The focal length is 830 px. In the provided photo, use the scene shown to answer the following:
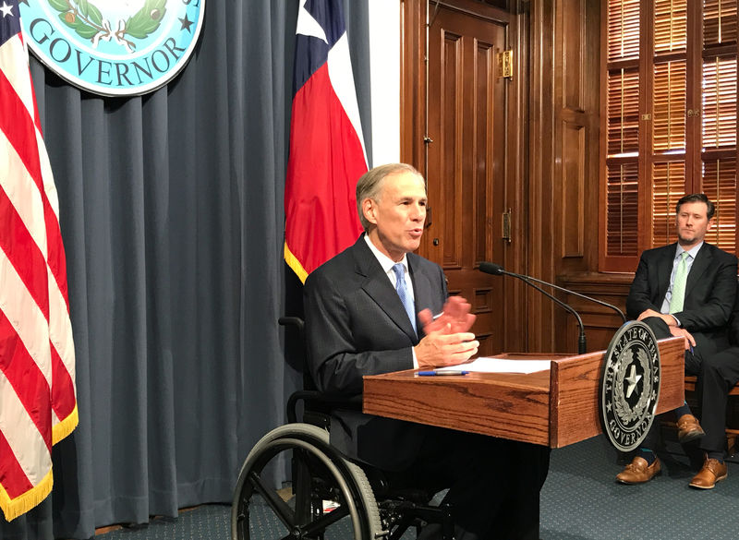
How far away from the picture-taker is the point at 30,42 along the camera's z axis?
9.36 feet

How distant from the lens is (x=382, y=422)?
2.03 m

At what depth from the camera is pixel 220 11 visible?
3.40 meters

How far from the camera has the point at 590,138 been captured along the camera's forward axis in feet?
17.6

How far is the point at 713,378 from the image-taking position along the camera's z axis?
4023mm

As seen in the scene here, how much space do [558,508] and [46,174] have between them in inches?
93.8

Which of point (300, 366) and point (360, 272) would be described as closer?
point (360, 272)

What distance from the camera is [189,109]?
3.37 metres

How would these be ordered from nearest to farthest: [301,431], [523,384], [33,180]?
[523,384] < [301,431] < [33,180]

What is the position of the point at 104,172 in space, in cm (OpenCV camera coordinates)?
(-99, -37, 311)

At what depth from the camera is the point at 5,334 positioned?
8.54 feet

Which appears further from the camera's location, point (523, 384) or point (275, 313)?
point (275, 313)

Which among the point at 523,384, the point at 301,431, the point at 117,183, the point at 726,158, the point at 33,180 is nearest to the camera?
the point at 523,384

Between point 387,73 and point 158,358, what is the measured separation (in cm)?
191

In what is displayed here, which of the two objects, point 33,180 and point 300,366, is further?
point 300,366

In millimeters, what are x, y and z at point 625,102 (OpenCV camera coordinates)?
(1626, -1066, 5277)

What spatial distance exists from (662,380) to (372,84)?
255 cm

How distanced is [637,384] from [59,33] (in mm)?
2279

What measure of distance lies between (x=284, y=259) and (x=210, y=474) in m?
0.95

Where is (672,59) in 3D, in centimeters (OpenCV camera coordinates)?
(184, -128, 505)

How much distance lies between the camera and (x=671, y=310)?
176 inches

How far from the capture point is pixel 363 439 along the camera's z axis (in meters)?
2.03

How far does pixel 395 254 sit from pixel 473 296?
2652 mm
